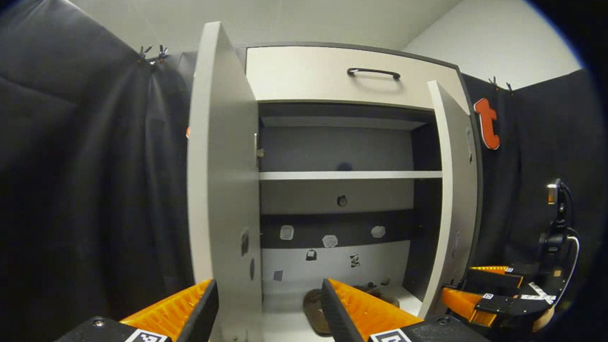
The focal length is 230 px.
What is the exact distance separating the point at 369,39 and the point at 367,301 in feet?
7.277

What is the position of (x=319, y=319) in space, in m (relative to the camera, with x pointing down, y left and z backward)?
(0.412, -0.053, -0.453)

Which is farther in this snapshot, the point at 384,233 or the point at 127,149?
the point at 384,233

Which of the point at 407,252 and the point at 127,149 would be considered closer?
the point at 127,149

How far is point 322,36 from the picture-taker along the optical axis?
1712 millimetres

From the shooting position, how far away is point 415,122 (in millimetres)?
561

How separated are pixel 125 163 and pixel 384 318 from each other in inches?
27.89

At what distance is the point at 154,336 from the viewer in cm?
5.0

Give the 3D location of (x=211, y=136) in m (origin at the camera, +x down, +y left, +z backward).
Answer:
(-0.029, 0.063, -0.148)

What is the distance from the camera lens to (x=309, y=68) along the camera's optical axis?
393mm

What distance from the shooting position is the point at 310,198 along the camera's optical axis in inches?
25.44

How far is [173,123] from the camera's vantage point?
0.660 m

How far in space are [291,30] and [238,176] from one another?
6.475ft

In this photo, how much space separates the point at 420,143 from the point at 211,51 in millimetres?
638

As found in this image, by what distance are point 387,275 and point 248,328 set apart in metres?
0.589

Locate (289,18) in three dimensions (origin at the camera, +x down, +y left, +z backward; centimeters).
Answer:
(-142.0, 5.5, -148.5)

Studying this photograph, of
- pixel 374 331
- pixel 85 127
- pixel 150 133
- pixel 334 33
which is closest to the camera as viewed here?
pixel 374 331

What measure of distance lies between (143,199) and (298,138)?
0.523 m

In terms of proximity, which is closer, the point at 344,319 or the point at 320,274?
the point at 344,319

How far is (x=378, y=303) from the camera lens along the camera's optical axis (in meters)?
0.102

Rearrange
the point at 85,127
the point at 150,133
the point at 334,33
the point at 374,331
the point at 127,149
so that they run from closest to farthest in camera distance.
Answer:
the point at 374,331, the point at 85,127, the point at 127,149, the point at 150,133, the point at 334,33

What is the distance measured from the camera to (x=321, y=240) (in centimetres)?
64.3

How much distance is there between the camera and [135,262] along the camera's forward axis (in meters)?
0.482
